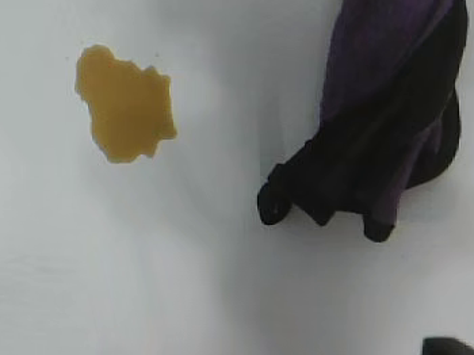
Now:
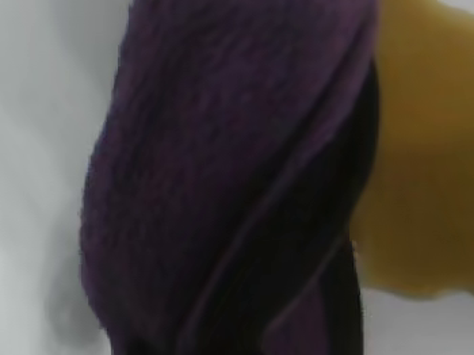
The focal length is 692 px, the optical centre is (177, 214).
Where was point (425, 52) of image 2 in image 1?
[112, 73]
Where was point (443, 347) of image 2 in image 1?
[135, 179]
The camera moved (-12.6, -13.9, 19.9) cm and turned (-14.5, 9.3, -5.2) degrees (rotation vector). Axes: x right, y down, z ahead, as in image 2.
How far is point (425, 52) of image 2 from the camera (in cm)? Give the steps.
In image 1: (112, 73)
Lens distortion: small
With the camera's turn undone = (112, 73) rotated by (14.5, -9.3, 5.2) degrees = (7, -143)
Shift in x = 7 - 425 = -418 px
Pixels from centre = 7 - 177 = -170 px
Depth = (focal length * move right - pixels from centre * move ahead) / shift = (692 * (-12.6) - (-170) * 19.9) / (-418) = (-8719.2 - (-3383)) / (-418) = -5336.2 / (-418) = 12.8 cm
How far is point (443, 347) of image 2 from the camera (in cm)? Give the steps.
In image 1: (135, 179)
Lens distortion: small
With the camera's turn undone = (135, 179) rotated by (14.5, -9.3, 5.2) degrees = (27, -15)
Shift in x = 27 - 443 = -416 px
Pixels from centre = 27 - 177 = -150 px
Depth = (focal length * move right - pixels from centre * move ahead) / shift = (692 * (-12.6) - (-150) * 19.9) / (-416) = (-8719.2 - (-2985)) / (-416) = -5734.2 / (-416) = 13.8 cm
